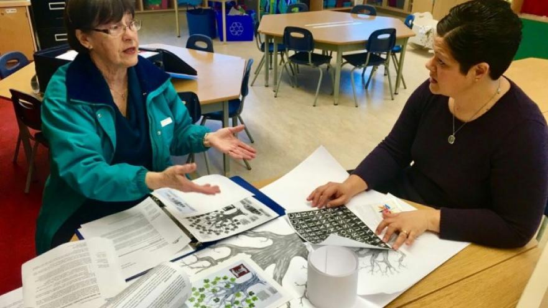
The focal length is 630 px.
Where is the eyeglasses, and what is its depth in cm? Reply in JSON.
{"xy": [121, 28], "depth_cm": 159.6}
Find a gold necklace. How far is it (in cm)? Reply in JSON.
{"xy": [455, 132], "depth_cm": 155.8}
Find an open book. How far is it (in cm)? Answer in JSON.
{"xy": [179, 223], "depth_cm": 141.8}
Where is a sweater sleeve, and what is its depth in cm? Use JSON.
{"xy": [395, 143], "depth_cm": 171.5}
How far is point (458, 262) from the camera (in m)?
1.348
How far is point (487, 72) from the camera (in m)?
1.443
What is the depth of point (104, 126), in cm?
157.9
